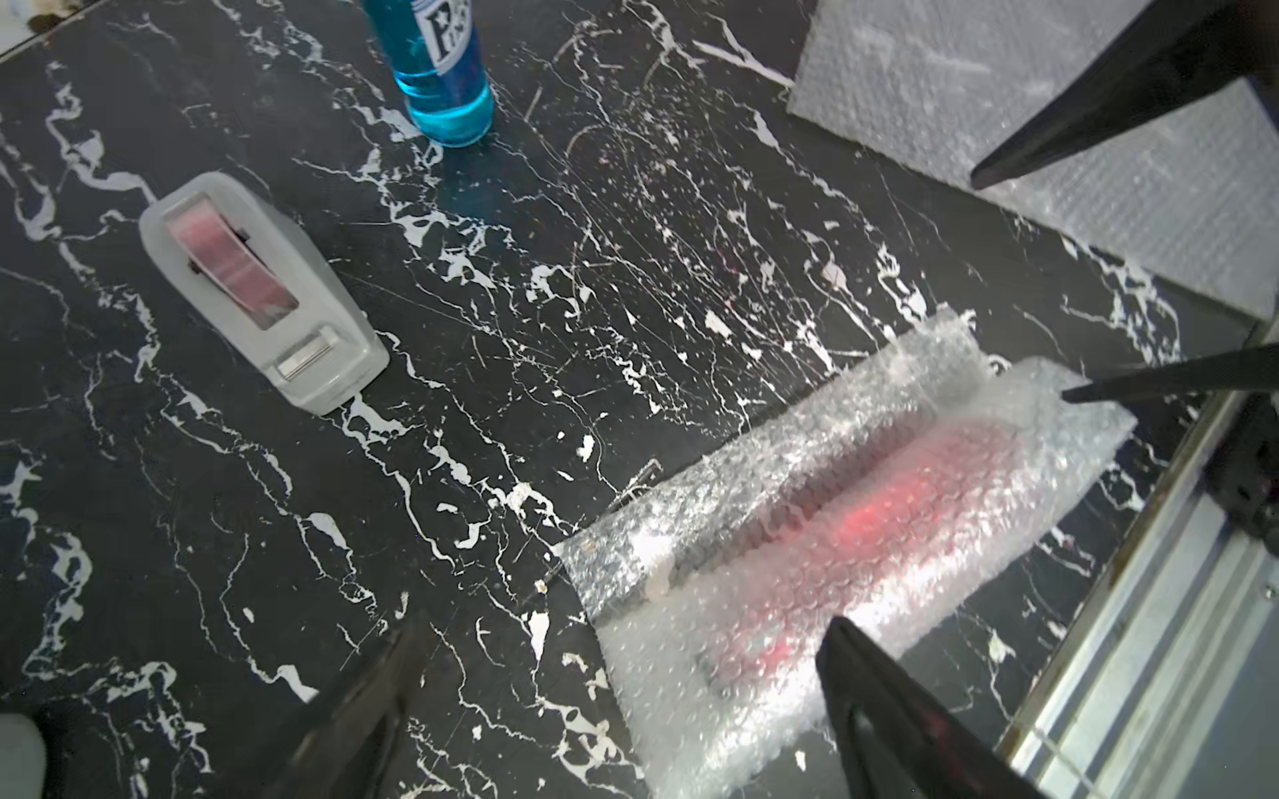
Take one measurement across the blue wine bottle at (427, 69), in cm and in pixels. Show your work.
Physical span: about 4.7 cm
Opposite edges: (395, 77), (480, 58)
Span in pixels = sqrt((480 - 395)^2 + (77 - 58)^2) = 87 px
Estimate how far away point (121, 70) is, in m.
0.278
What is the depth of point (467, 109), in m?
0.270
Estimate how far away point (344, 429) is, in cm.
25.7
